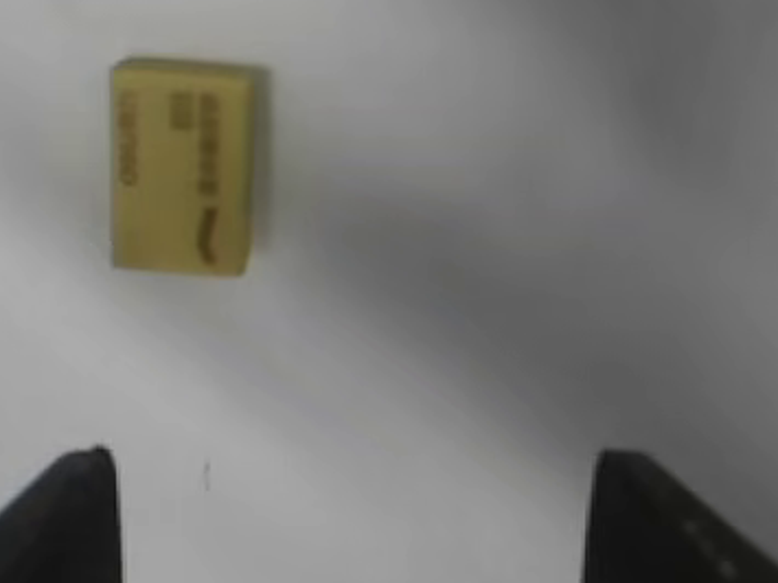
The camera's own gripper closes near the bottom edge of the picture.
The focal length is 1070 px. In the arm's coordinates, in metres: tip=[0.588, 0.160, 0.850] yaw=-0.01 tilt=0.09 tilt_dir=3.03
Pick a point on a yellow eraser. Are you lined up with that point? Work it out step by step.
Yellow eraser: at (185, 115)
Spot straight below the gripper: (377, 305)
Offset right in the image: about -0.030 m
Offset up in the image: about 0.036 m
Image right, in the arm's axes = (cos(yaw), sin(yaw)) = (cos(-0.01), sin(-0.01)) = (1.000, -0.010)
Image up, in the arm's axes = (-sin(yaw), cos(yaw)) = (0.010, 1.000)
Move = offset right * image right + offset up * image up = -0.030 * (1.000, -0.010) + 0.036 * (0.010, 1.000) = (-0.030, 0.036) m
New position = tip + move = (0.588, 0.160) + (-0.030, 0.036) = (0.558, 0.196) m
Distance to move = sqrt((-0.030)^2 + 0.036^2) = 0.047 m
Lined up (within 0.02 m)? 0.047 >= 0.02, so no
